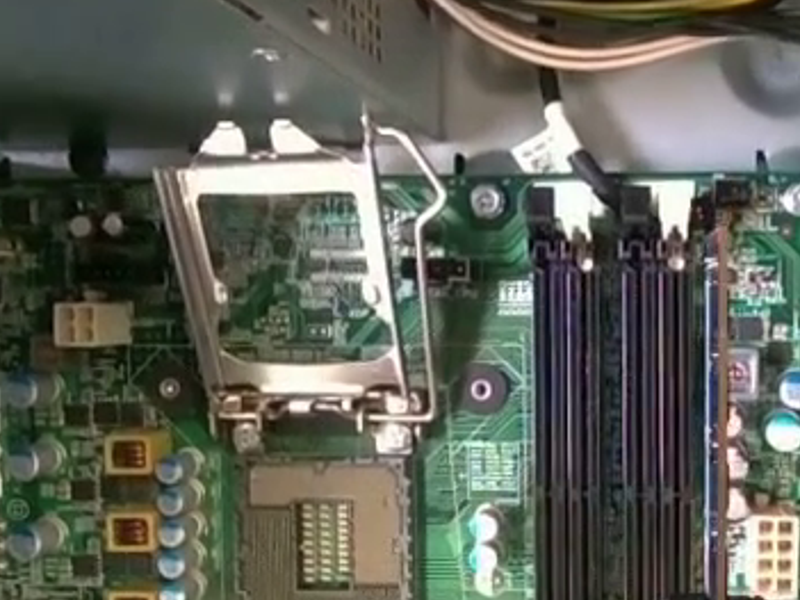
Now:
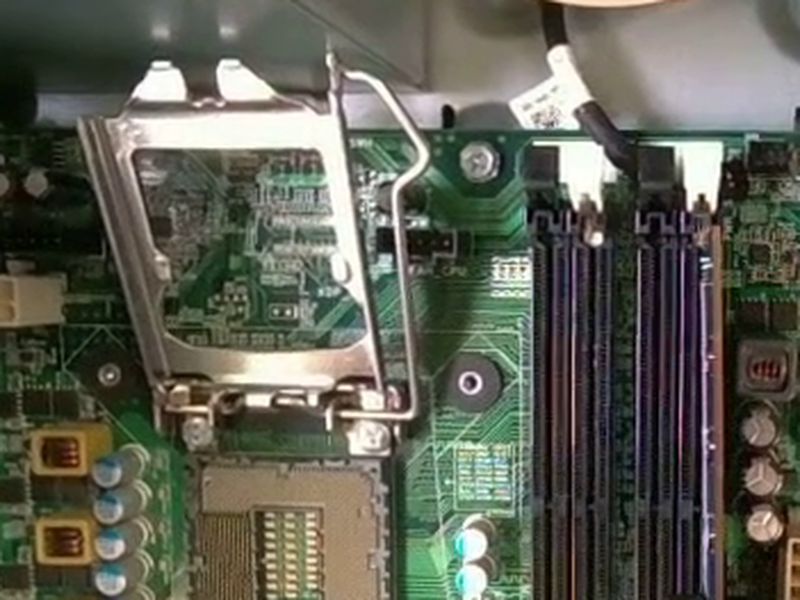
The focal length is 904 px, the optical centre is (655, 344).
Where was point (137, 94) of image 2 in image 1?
[204, 149]
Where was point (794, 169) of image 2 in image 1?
[754, 203]
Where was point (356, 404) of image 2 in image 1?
[382, 409]
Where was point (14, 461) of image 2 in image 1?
[86, 465]
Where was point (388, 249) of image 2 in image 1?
[410, 276]
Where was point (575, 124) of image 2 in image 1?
[568, 168]
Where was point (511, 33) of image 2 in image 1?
[513, 91]
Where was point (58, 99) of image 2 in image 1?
[124, 153]
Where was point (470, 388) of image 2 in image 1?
[481, 395]
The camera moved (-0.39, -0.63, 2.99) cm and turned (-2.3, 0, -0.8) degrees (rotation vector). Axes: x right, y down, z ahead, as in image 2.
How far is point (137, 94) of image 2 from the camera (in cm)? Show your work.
In image 1: (204, 149)
Lens distortion: small
Corrected for the turn = (204, 149) rotated by (2.3, 0, 0.8) degrees = (203, 104)
Shift in x = 203 - 137 = 66 px
Pixels from centre = 203 - 655 = -452 px
Depth = (focal length * move right - pixels from centre * move ahead) / shift = (904 * (-0.39) - (-452) * 2.99) / 66 = (-352.56 - (-1351.48)) / 66 = 998.92 / 66 = 15.1 cm
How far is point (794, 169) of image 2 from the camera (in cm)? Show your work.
In image 1: (754, 203)
Lens distortion: small
Corrected for the turn = (754, 203) rotated by (2.3, 0, 0.8) degrees = (757, 167)
Shift in x = 757 - 794 = -37 px
Pixels from centre = 757 - 655 = 102 px
Depth = (focal length * move right - pixels from centre * move ahead) / shift = (904 * (-0.39) - 102 * 2.99) / (-37) = (-352.56 - 304.98) / (-37) = -657.54 / (-37) = 17.8 cm
